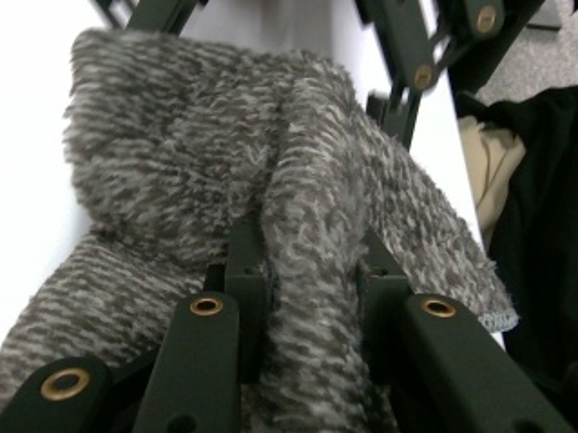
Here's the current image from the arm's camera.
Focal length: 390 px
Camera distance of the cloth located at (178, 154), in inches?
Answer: Depth: 3.7 inches.
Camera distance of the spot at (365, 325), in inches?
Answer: Depth: 3.0 inches.
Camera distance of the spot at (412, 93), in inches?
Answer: Depth: 5.0 inches.
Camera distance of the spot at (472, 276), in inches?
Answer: Depth: 3.6 inches.
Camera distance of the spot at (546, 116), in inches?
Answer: Depth: 12.1 inches.
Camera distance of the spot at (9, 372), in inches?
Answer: Depth: 3.0 inches.
